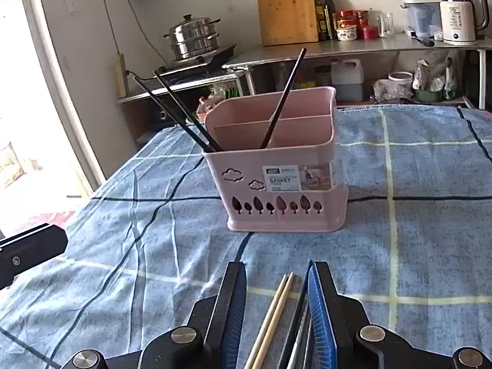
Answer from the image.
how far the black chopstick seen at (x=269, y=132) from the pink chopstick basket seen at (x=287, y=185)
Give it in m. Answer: 0.061
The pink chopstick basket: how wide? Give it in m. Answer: 0.142
